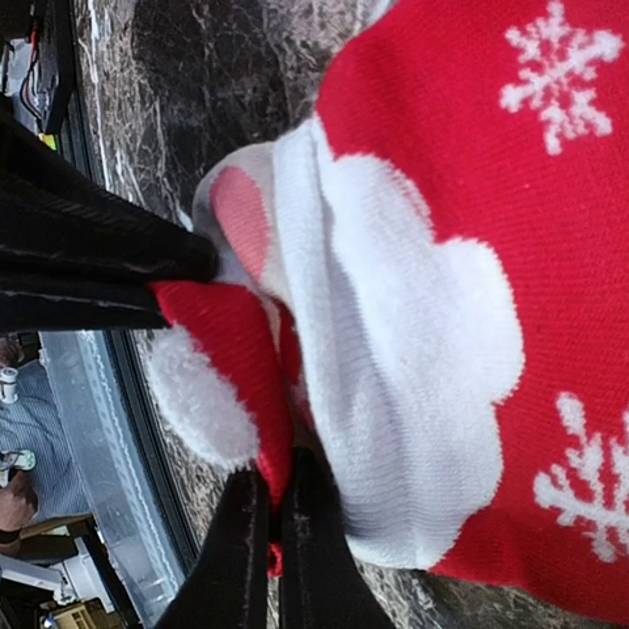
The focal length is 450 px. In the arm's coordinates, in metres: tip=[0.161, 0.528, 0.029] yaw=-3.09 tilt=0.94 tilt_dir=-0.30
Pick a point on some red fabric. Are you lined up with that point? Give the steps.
Red fabric: at (594, 226)
Where the gripper would land if it went straight down: (307, 461)
Error right in the image ≈ 0.042 m
Error up in the image ≈ 0.051 m
Image right, in the arm's axes = (cos(yaw), sin(yaw)) = (cos(-3.09), sin(-3.09)) = (-0.999, -0.052)
Image up, in the arm's axes = (-sin(yaw), cos(yaw)) = (0.052, -0.999)
Move = error right · image right + error up · image up = 0.042 · (-0.999, -0.052) + 0.051 · (0.052, -0.999) = (-0.039, -0.053) m
New position = tip + move = (0.161, 0.528) + (-0.039, -0.053) = (0.122, 0.475) m
Distance to move = √((-0.039)² + (-0.053)²) = 0.066 m
Lined up (within 0.02 m)? 0.066 ≥ 0.02, so no
